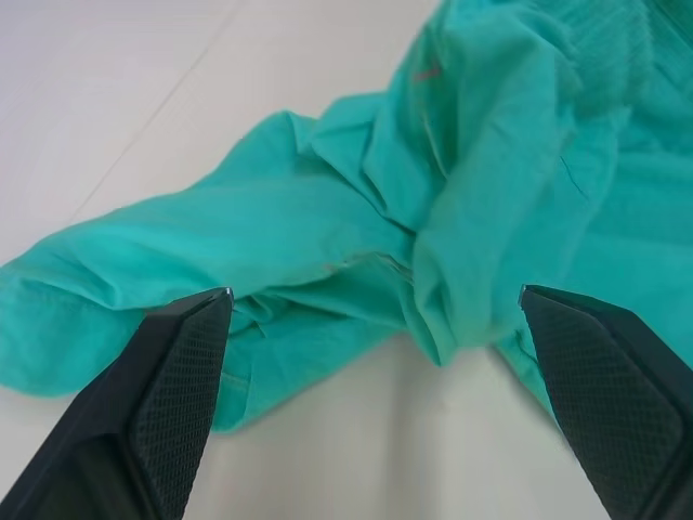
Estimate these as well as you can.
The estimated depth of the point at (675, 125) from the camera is 18.0 cm.
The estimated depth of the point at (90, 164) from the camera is 25.8 cm.
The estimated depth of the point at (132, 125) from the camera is 27.8 cm.
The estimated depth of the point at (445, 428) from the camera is 16.6 cm.
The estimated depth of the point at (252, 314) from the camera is 16.8 cm.
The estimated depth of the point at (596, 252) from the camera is 17.0 cm.
